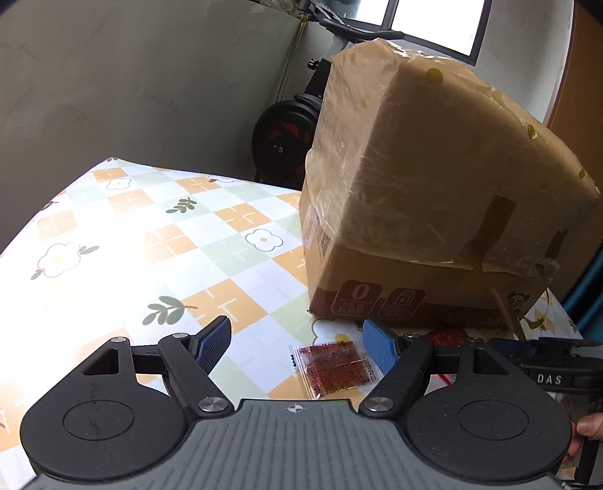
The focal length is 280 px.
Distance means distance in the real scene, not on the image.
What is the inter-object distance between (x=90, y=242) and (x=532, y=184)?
1.388ft

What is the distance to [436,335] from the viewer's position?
261 millimetres

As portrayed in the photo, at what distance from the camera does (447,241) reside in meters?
0.193

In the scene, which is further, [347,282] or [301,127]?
[301,127]

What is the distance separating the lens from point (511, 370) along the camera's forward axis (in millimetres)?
65

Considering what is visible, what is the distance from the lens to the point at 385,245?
0.196 meters

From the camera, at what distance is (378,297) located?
0.233 metres

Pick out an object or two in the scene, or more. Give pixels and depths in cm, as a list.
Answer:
- cardboard box (426, 189): 16.8 cm
- counter (113, 234): 27.1 cm

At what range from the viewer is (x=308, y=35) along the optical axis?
115.7 centimetres

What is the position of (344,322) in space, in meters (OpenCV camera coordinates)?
(0.044, 0.063, 0.256)

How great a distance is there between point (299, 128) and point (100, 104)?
81.1cm

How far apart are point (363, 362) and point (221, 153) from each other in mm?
1311

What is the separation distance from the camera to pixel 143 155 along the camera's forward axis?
961 mm

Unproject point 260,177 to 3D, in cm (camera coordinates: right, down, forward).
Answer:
(-17.9, -38.4, 137.4)

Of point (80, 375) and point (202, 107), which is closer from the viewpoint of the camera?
point (80, 375)

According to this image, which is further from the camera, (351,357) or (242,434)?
(351,357)

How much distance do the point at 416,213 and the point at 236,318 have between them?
164mm

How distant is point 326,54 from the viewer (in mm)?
949
